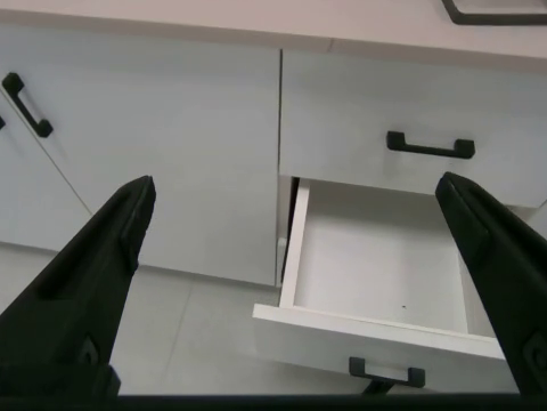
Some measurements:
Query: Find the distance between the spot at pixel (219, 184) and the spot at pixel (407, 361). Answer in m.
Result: 0.352 metres
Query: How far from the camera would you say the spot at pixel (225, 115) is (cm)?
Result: 45.2 centimetres
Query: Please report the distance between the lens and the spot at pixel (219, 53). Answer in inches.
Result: 15.1 inches
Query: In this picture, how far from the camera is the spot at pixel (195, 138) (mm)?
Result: 492 millimetres
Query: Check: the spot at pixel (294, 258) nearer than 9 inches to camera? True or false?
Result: False
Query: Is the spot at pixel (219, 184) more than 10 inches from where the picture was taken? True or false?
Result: True
